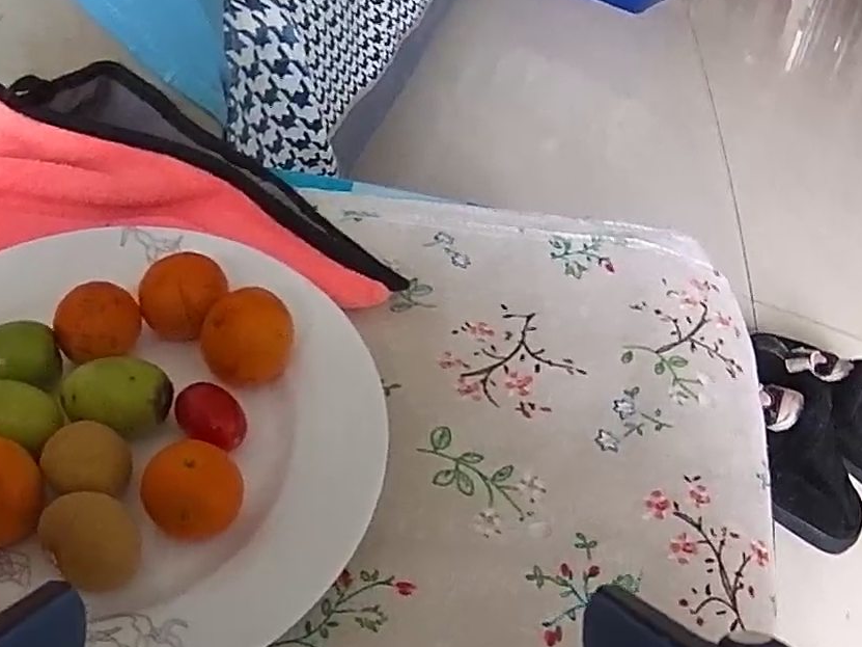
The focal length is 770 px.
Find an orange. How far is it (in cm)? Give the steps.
Location: (190, 486)
Opposite edges: (140, 489), (243, 489)
Apparent span = 243 - 140 = 103 px
Real span: about 3.0 cm
Distance = focal length * real span / apparent span = 770 * 3.0 / 103 = 22.4 cm
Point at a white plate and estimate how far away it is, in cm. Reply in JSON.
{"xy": [201, 608], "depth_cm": 21.0}
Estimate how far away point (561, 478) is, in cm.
26.2
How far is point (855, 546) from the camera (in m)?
0.625
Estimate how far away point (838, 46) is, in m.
1.578
